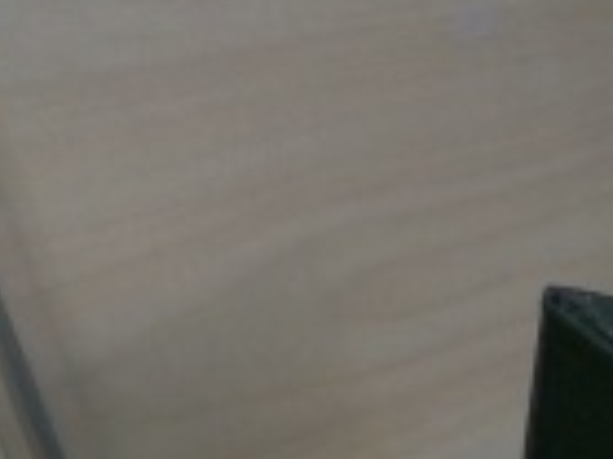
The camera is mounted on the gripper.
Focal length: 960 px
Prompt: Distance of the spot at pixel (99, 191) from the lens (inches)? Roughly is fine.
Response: about 5 in

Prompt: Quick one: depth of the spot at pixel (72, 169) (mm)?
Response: about 126 mm

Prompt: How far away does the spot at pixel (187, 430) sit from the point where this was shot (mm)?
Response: about 120 mm

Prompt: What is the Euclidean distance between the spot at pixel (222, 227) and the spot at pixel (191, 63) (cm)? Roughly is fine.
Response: about 3 cm

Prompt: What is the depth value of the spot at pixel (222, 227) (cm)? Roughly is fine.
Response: about 14 cm

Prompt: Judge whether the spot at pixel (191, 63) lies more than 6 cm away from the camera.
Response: yes

